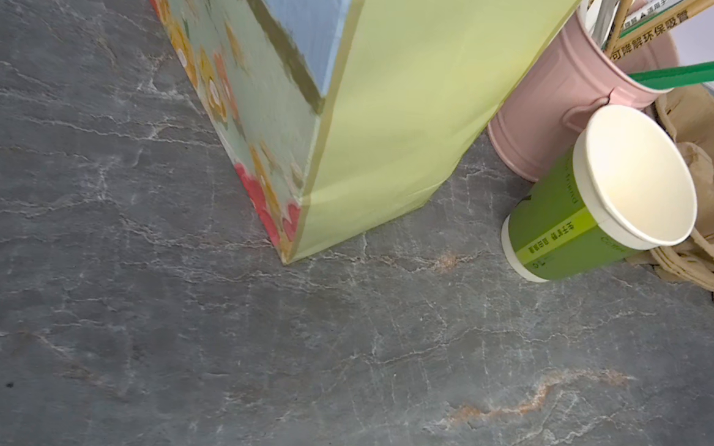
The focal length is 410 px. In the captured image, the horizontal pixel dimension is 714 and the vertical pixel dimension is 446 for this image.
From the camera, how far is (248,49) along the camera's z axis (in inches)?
6.83

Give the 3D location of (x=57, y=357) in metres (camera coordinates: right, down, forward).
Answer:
(-0.140, 0.062, 0.221)

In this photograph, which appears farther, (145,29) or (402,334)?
(145,29)

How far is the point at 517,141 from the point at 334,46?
0.249 metres

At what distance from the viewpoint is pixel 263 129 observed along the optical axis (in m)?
0.197

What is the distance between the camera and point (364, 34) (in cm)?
12.1

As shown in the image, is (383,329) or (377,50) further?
(383,329)

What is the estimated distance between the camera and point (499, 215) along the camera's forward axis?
32.4 cm

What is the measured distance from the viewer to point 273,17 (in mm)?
144

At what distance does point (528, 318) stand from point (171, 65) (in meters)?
0.292

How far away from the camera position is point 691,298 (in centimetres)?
34.6

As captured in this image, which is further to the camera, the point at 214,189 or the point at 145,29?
the point at 145,29

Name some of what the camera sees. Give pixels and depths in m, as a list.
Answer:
- green paper bag [410,72]: 0.146 m

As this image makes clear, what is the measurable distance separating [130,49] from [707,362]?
0.508m

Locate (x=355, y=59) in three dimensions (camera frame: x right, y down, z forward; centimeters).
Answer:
(0.1, -4.3, 12.8)

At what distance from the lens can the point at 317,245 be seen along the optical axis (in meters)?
0.257

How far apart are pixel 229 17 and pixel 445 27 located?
8.9cm

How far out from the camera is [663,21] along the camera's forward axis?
0.903 ft
